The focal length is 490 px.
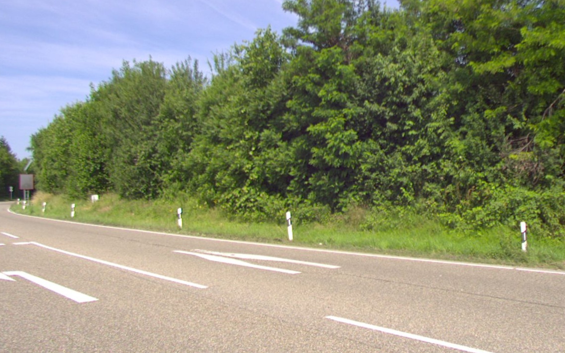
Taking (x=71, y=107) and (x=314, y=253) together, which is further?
(x=71, y=107)

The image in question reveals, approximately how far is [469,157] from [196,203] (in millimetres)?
16771

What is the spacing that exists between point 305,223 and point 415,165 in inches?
197

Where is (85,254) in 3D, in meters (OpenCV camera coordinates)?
(-4.99, 1.95, 13.00)

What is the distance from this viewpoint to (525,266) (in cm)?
1056

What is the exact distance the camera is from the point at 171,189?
1175 inches

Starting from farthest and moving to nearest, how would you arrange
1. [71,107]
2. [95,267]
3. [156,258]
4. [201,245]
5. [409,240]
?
[71,107], [201,245], [409,240], [156,258], [95,267]

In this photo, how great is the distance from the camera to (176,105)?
28.1 meters

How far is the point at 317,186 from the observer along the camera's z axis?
64.3ft

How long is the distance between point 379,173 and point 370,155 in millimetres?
734

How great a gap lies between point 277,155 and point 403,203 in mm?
6288

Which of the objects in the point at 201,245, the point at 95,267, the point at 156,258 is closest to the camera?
the point at 95,267

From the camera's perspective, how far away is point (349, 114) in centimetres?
1772

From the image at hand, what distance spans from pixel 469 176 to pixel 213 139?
1451cm

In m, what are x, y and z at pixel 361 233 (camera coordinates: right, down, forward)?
(2.78, 1.94, 17.15)

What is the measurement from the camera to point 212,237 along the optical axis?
19155 millimetres

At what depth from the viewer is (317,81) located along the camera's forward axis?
60.2ft

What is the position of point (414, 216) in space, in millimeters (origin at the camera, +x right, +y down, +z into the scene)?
(4489, 1330, 16373)

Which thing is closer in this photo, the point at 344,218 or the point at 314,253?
the point at 314,253

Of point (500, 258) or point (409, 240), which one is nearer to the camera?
point (500, 258)

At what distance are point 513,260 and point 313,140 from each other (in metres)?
9.88

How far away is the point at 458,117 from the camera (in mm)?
16406

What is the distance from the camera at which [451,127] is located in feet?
53.9
